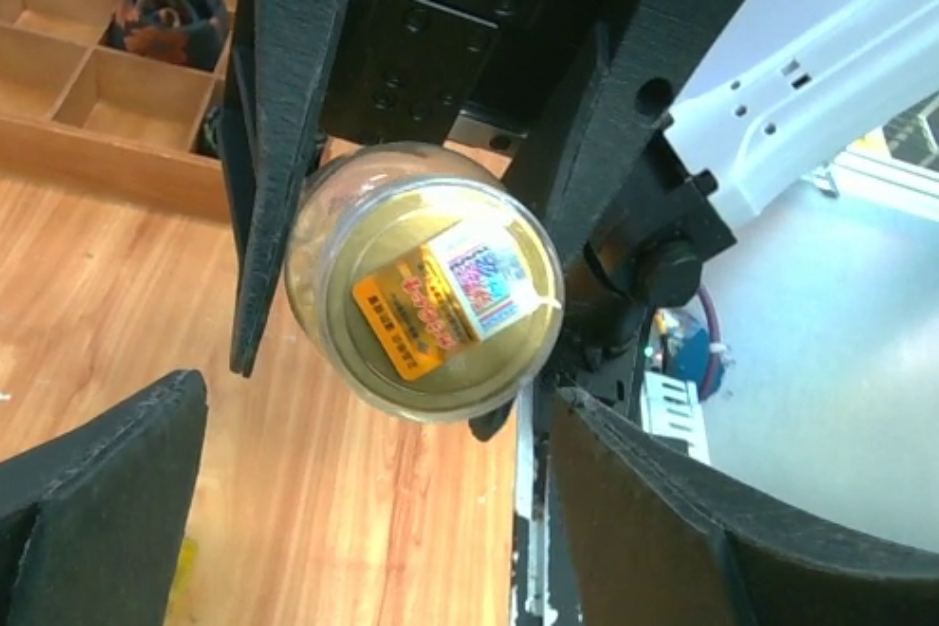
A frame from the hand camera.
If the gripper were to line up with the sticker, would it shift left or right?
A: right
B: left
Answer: A
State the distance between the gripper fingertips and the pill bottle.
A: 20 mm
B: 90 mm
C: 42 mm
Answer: C
